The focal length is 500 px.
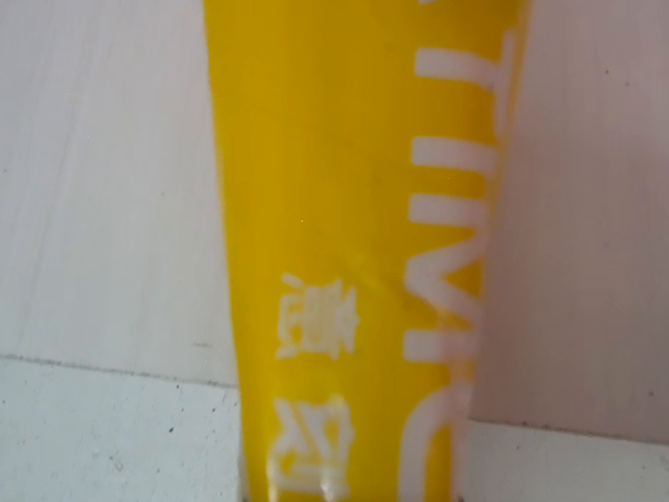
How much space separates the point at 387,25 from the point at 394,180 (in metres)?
0.02

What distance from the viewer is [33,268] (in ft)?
0.57

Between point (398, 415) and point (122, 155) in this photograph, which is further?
point (122, 155)

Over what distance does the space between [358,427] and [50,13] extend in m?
0.20

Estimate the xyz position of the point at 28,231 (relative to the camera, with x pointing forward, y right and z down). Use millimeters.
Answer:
(176, -106, -8)

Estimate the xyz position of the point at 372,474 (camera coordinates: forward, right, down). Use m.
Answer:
(0.071, 0.005, 0.027)

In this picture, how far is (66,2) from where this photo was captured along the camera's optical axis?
0.19 meters

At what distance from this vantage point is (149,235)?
0.17 m

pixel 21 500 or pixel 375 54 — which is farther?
pixel 21 500

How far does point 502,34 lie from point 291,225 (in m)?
0.04

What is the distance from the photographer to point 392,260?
68 mm

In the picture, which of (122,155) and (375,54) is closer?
(375,54)

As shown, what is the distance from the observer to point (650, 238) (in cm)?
13.6

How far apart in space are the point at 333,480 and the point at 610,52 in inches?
5.54

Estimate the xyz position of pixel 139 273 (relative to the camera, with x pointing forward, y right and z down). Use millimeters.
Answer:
(167, -63, 6)

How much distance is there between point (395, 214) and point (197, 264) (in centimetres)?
11.1

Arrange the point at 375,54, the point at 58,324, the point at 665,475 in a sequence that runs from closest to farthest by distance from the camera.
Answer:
the point at 375,54 < the point at 58,324 < the point at 665,475

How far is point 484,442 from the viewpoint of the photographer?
203 mm

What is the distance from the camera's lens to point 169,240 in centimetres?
16.8

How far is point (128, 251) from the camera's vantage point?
0.554ft

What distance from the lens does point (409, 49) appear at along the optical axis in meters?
0.06

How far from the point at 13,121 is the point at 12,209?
3.2cm

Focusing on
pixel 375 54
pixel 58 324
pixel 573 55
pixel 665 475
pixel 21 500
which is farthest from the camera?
pixel 21 500
